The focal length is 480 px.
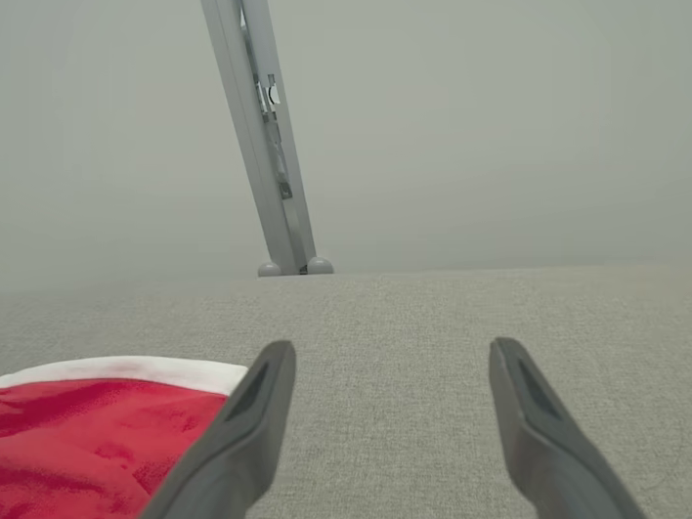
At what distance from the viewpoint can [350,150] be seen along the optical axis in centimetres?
68.3

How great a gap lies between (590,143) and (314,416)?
528mm

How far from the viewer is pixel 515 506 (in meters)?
0.21

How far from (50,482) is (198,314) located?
8.13 inches

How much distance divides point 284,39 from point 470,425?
21.59 inches

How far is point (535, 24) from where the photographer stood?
1.869ft

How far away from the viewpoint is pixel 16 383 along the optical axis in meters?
0.26

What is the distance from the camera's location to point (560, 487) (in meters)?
0.07

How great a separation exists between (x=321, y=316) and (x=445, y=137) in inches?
14.40

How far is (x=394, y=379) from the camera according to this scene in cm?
30.3

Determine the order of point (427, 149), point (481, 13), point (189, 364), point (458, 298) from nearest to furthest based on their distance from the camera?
1. point (189, 364)
2. point (458, 298)
3. point (481, 13)
4. point (427, 149)

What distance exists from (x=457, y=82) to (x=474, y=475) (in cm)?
51.2

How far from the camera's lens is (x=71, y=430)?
0.24m

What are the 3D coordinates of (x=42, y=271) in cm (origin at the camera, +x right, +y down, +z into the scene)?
(-51.8, 2.2, 86.3)

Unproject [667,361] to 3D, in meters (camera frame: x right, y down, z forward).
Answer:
(0.205, 0.064, 0.287)

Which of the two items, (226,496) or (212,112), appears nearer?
(226,496)

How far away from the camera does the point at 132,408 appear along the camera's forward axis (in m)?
0.25

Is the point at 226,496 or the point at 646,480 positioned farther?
the point at 646,480

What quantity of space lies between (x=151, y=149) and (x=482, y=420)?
63.5 cm

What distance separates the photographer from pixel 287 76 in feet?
2.16

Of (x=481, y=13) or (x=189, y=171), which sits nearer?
(x=481, y=13)

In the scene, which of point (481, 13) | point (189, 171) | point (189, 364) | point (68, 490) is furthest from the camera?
point (189, 171)

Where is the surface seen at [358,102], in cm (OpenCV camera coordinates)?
(1.7, -20.4, 65.3)
